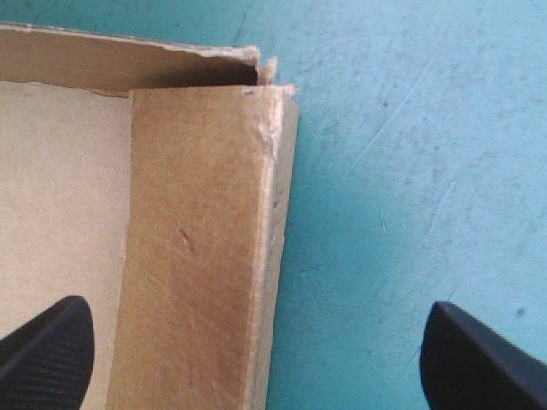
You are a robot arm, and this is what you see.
[request] how much the gripper must go left-right, up-down and front-back for touching the brown box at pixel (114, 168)? Roughly is fine.
[reply] left: 74 mm, up: 1 mm and forward: 142 mm
